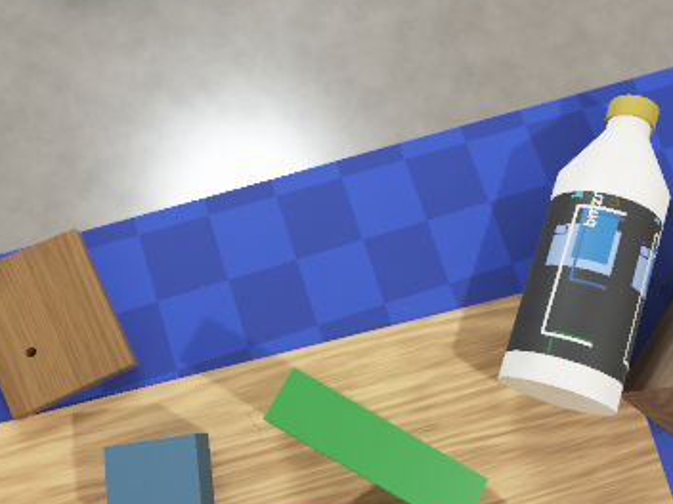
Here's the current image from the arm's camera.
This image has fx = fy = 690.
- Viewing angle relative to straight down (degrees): 15 degrees
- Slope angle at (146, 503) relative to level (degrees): 0 degrees
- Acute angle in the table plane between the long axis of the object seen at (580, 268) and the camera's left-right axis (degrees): 70 degrees
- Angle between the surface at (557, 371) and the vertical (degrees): 68 degrees
